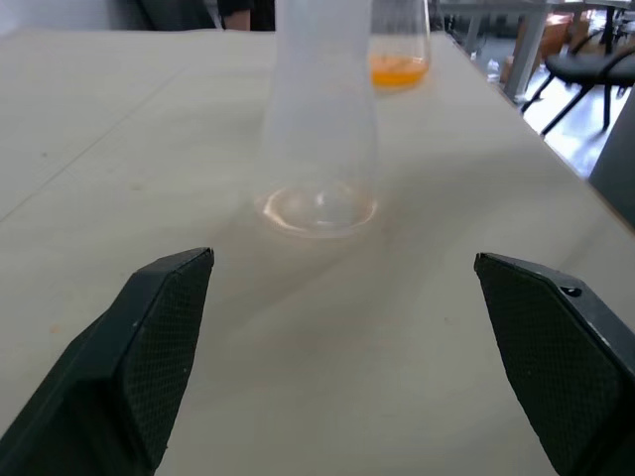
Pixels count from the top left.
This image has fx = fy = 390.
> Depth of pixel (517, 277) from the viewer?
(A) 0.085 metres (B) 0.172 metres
(A) 0.085 metres
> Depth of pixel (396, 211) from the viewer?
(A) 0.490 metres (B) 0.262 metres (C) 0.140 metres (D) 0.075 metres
(B) 0.262 metres
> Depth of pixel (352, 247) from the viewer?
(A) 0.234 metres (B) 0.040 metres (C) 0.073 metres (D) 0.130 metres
(A) 0.234 metres
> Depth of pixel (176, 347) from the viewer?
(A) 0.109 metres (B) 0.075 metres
(B) 0.075 metres
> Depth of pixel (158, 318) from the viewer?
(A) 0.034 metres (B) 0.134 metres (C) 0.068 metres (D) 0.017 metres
(C) 0.068 metres
